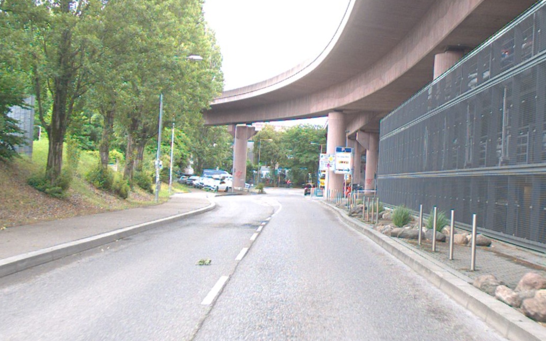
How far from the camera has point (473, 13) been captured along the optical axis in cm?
3465

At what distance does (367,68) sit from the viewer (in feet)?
242

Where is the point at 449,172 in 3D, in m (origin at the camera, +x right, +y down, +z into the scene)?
(6.86, 0.09, 33.10)

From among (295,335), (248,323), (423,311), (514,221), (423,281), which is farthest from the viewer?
(514,221)

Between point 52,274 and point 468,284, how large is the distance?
6.55 m

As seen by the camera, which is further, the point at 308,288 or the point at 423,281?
the point at 423,281

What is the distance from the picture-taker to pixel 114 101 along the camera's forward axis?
3727 centimetres

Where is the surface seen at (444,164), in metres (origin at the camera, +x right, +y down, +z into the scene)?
(6.94, -0.23, 34.55)

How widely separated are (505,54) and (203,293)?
15785mm

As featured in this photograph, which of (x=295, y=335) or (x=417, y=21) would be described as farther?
(x=417, y=21)

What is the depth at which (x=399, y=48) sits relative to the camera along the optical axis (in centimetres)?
5863

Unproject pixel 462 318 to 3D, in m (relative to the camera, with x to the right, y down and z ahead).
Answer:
(2.16, 1.62, 9.74)

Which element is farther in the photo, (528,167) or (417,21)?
(417,21)

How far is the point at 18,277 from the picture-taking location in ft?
42.7

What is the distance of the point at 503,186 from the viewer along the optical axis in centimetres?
2419

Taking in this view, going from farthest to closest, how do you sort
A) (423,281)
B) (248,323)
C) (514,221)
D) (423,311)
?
(514,221) > (423,281) > (423,311) > (248,323)

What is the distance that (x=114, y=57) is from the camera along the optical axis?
114 feet

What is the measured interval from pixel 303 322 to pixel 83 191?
32493mm

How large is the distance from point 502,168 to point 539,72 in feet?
13.9

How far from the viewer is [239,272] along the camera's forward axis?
1436 centimetres

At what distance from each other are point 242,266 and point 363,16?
37.4 m

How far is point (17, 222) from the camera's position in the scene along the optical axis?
2466cm

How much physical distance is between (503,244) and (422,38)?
91.6 feet
